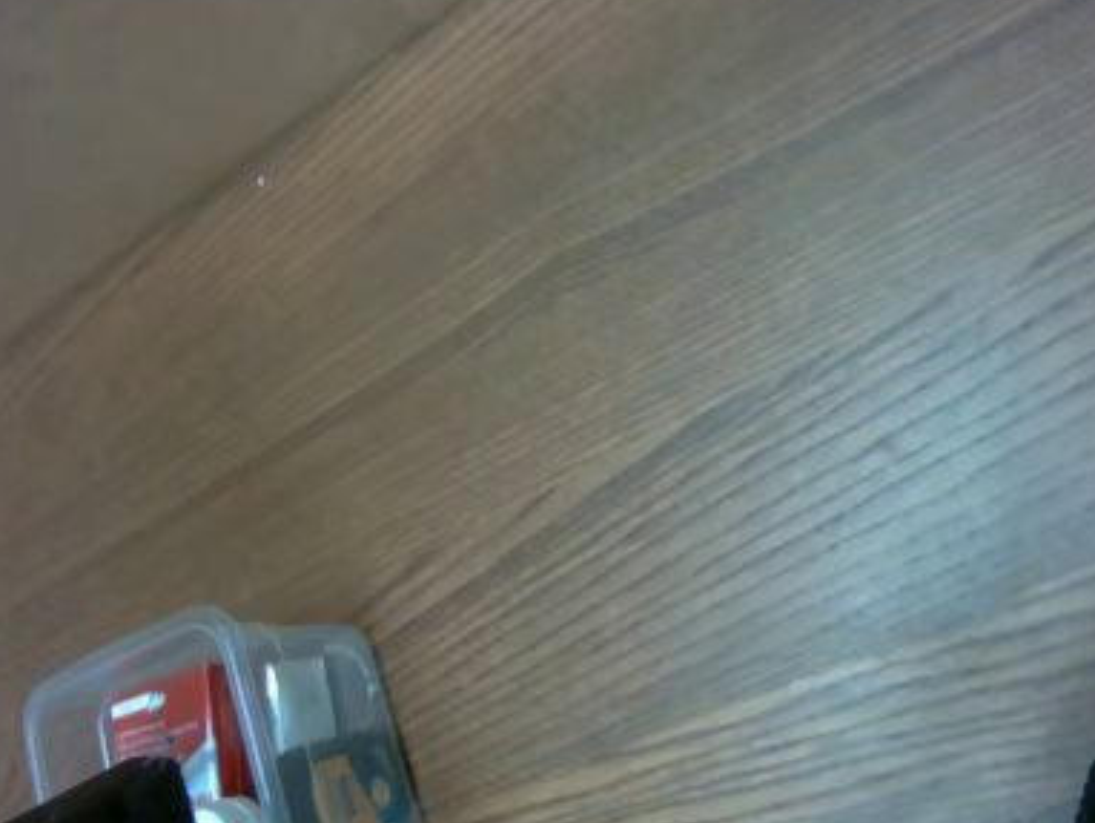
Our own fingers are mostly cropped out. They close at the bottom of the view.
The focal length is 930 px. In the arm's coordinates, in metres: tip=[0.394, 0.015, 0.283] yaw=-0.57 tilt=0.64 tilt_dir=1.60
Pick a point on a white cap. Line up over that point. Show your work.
White cap: at (230, 818)
Where the gripper would land: (910, 620)
Offset right in the picture: about -0.271 m
Offset up in the picture: about -0.089 m
Picture right, in the arm's axes = (cos(yaw), sin(yaw)) = (cos(-0.57), sin(-0.57)) = (0.842, -0.540)
Picture up, in the arm's axes = (-sin(yaw), cos(yaw)) = (0.540, 0.842)
Move = offset right * picture right + offset up * picture up = -0.271 * (0.842, -0.540) + (-0.089) * (0.540, 0.842) = (-0.276, 0.071) m
New position = tip + move = (0.394, 0.015) + (-0.276, 0.071) = (0.118, 0.086) m
Distance to move = sqrt((-0.276)^2 + 0.071^2) = 0.285 m
Lined up before the move (within 0.02 m)? 0.285 >= 0.02, so no
